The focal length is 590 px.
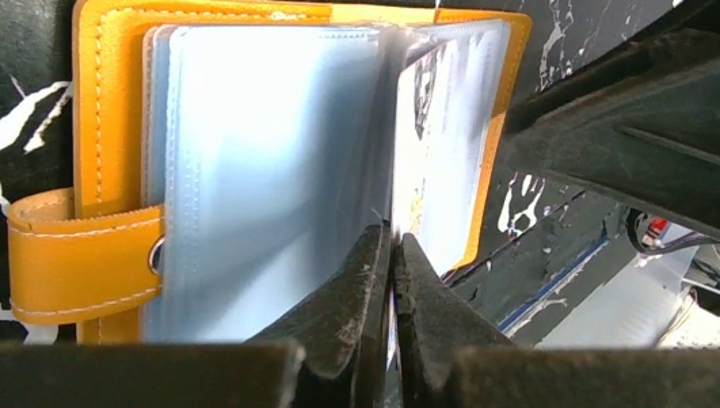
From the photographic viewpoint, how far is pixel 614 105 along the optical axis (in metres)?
0.170

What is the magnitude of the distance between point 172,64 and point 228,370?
0.091 metres

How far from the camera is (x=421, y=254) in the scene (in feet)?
0.392

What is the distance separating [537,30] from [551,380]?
0.214 metres

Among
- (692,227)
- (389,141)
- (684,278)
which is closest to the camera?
(389,141)

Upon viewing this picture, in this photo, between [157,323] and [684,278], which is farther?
[684,278]

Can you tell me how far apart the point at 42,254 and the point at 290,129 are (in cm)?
5.7

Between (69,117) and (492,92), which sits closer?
(69,117)

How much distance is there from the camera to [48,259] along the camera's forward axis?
11.4cm

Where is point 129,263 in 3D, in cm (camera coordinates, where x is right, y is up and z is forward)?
(-4.7, -1.2, 12.3)

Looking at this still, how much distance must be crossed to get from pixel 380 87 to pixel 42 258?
0.286 feet

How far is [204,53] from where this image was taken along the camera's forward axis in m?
0.116

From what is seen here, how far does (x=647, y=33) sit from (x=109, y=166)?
171mm

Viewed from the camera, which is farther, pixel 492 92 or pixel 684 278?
pixel 684 278

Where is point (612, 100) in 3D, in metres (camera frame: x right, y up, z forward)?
(0.076, 0.031, 0.170)

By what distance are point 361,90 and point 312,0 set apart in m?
0.025

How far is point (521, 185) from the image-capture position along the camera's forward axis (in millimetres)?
275

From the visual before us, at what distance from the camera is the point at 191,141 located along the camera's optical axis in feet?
0.399

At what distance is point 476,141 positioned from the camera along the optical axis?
0.208 meters

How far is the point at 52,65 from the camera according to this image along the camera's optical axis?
11.0cm

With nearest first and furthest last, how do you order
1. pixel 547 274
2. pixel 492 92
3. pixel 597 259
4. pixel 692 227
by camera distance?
pixel 692 227, pixel 492 92, pixel 547 274, pixel 597 259

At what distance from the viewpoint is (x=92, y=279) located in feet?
0.395

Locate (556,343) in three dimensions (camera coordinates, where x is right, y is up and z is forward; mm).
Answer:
(150, -106, 443)
